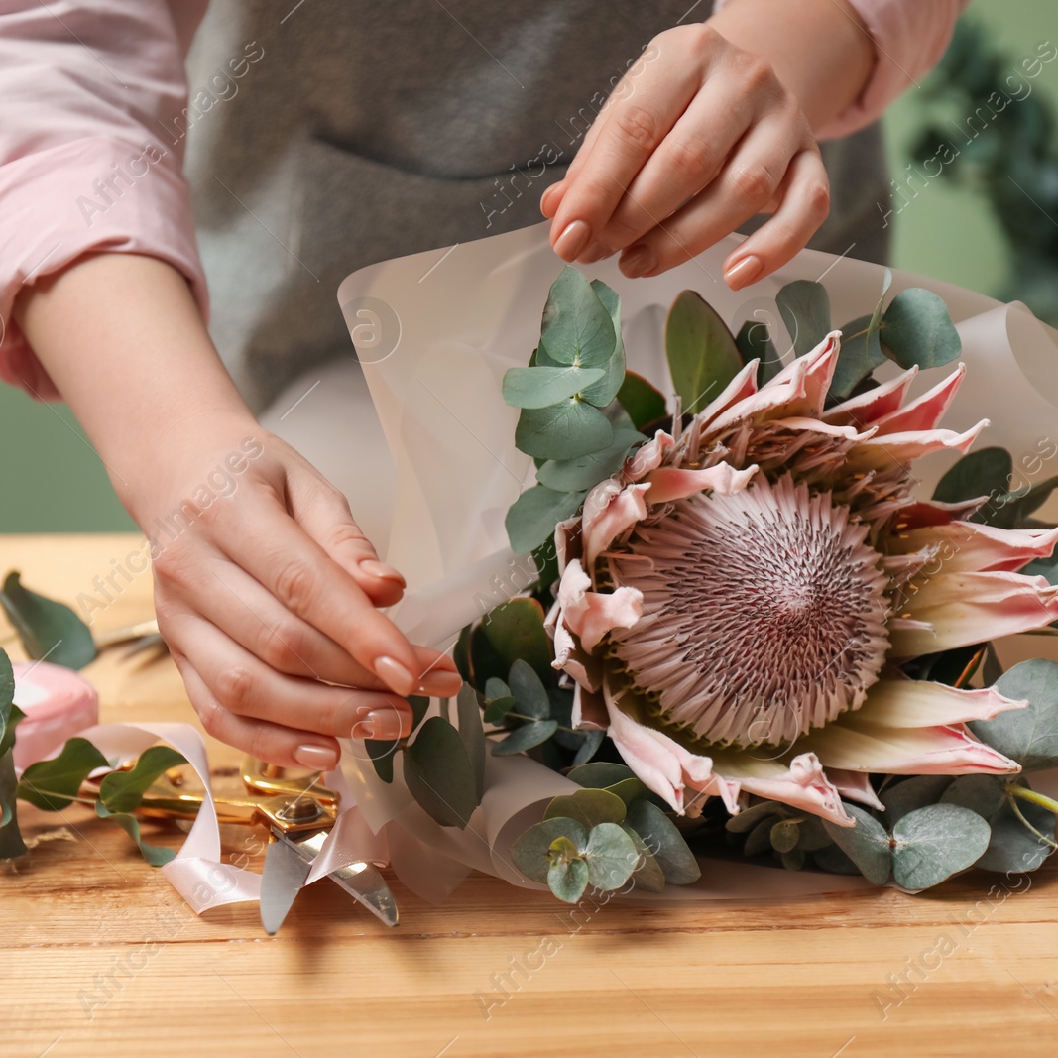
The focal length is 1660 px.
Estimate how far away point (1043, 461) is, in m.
0.624
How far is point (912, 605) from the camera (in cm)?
57.3
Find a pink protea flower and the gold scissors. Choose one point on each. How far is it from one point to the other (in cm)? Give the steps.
Pink protea flower: pixel (792, 595), depth ≈ 53.8 cm
Gold scissors: pixel (286, 830), depth ≈ 59.5 cm
Offset across the image ≈ 19.4 cm
Depth offset = 59.5 - 53.8 = 5.7 cm
Straight-line distance = √(offset across the image² + depth offset²) = √(19.4² + 5.7²) = 20.2 cm
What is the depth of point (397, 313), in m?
0.573
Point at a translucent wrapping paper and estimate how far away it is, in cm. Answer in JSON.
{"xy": [481, 471], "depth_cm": 60.0}
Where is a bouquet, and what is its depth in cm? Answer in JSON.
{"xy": [803, 626], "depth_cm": 54.1}
